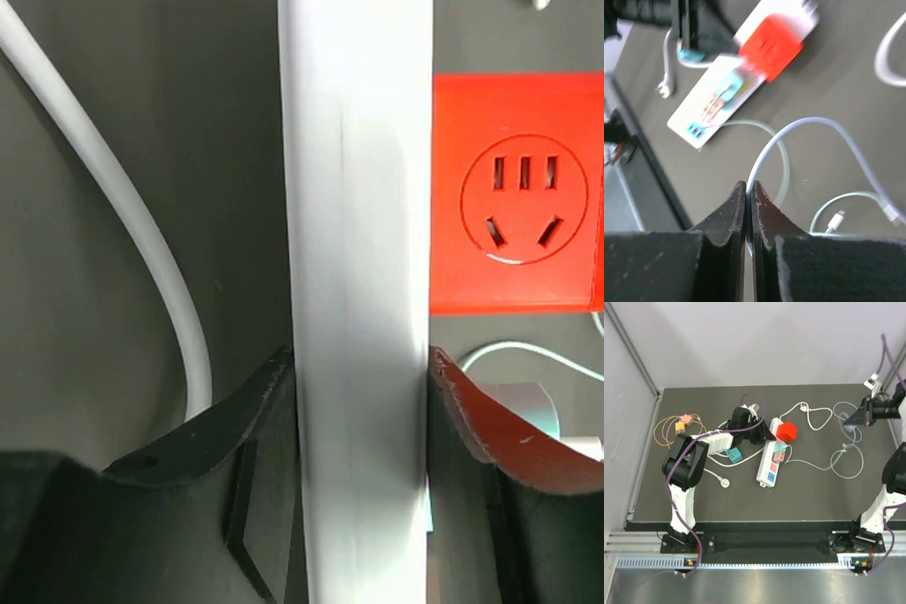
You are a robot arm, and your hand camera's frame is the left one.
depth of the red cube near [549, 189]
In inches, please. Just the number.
4.9
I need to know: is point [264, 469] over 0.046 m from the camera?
Yes.
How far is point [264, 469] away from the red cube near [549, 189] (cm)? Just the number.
9.1
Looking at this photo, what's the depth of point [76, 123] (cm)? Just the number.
13.4
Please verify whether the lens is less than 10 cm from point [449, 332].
No.
